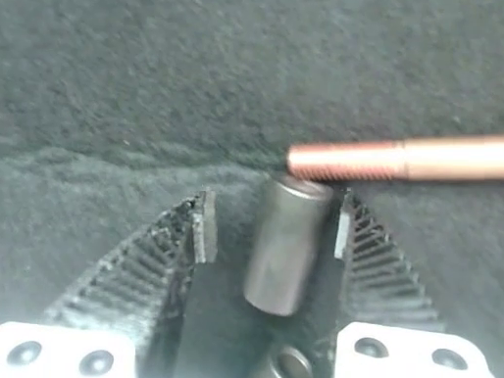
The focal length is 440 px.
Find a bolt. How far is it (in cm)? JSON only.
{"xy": [420, 159], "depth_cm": 12.2}
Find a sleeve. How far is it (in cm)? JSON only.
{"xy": [284, 247], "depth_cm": 13.3}
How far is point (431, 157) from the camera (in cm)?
12.1
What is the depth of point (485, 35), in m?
0.117
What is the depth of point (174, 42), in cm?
15.2
